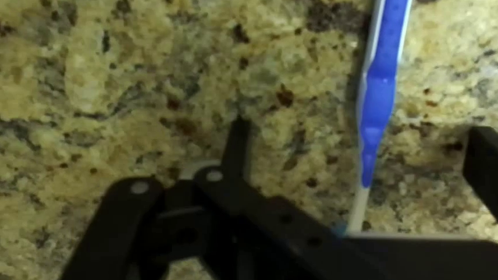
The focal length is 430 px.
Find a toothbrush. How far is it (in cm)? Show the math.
Pixel: (393, 7)
Opposite edges: (366, 51), (399, 57)
Apparent size = sqrt((399 - 366)^2 + (57 - 51)^2) = 34 px
Actual size ≈ 1.1 cm
Depth = focal length * actual size / apparent size = 430 * 1.1 / 34 = 13.9 cm
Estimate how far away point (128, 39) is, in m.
0.138
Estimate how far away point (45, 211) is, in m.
0.160
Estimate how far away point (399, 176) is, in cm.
16.6
